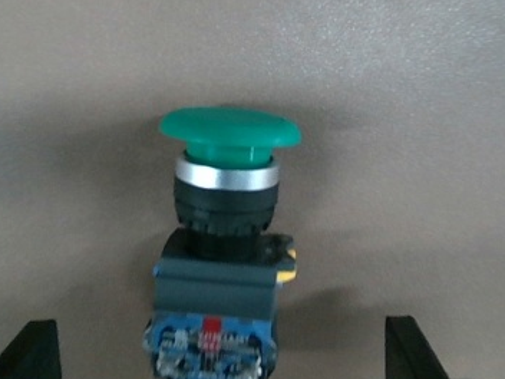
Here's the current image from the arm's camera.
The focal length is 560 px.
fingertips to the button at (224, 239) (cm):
3
